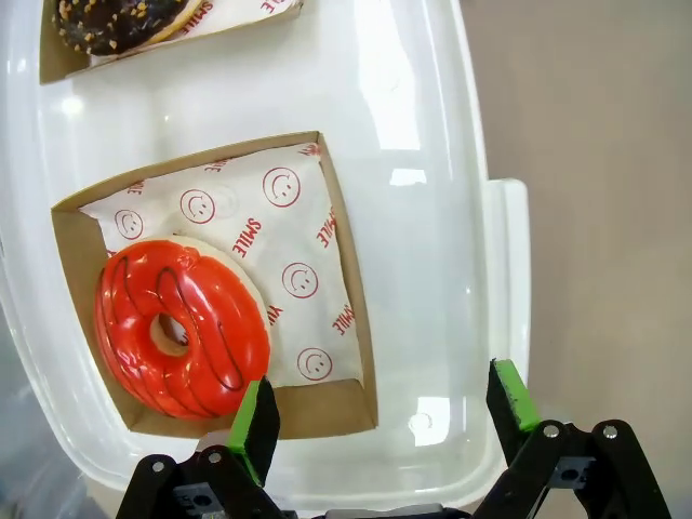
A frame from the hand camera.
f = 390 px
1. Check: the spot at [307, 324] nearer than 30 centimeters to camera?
yep
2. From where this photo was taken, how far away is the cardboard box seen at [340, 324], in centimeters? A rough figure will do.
Around 18 centimeters.
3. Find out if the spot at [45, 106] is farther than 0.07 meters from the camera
yep
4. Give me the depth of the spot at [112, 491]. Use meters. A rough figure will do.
Roughly 0.25 meters.
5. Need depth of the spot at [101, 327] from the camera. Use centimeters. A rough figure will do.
Depth: 16 centimeters.
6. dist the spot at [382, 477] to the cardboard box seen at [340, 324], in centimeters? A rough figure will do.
That's roughly 10 centimeters.
